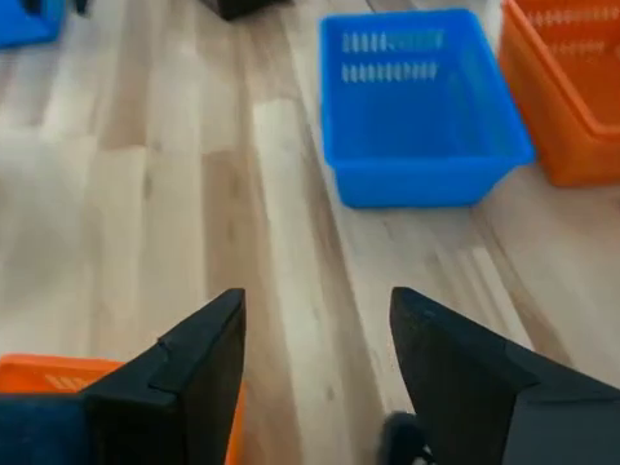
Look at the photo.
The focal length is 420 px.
Relative to the gripper, the orange basket at column 597, row 57 is on the right.
In the photo, the blue basket at column 425, row 133 is found to the right of the gripper.
The blue basket at column 425, row 133 lies ahead of the gripper tips, along the gripper axis, by 223 mm.
Along the tool axis, the orange basket at column 597, row 57 sits beyond the tool tip by 270 mm.
